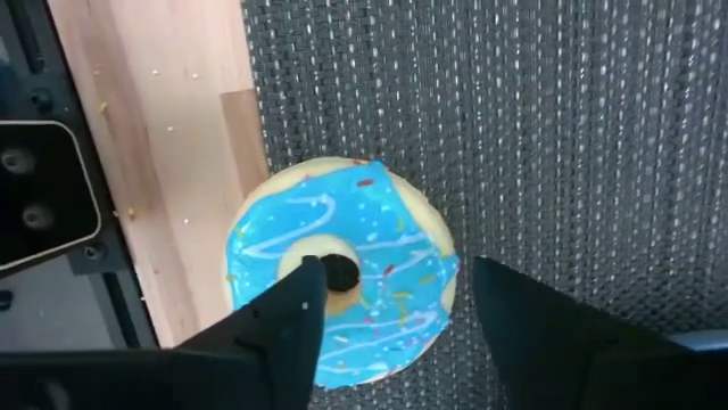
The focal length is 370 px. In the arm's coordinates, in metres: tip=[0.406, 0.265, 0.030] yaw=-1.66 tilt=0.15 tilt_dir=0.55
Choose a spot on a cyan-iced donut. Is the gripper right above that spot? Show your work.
Cyan-iced donut: pixel (364, 246)
Spot straight below the gripper: (401, 270)
Error right in the picture ≈ -0.011 m
Error up in the picture ≈ 0.008 m
Picture right, in the arm's axes = (cos(yaw), sin(yaw)) = (cos(-1.66), sin(-1.66)) = (-0.089, -0.996)
Picture up, in the arm's axes = (-sin(yaw), cos(yaw)) = (0.996, -0.089)
Move = error right · picture right + error up · picture up = -0.011 · (-0.089, -0.996) + 0.008 · (0.996, -0.089) = (0.009, 0.010) m
Target = tip + move = (0.406, 0.265) + (0.009, 0.010) = (0.415, 0.275) m
Length of the move = √(0.009² + 0.010²) = 0.013 m
Lined up (within 0.02 m)? 0.013 < 0.02, so yes
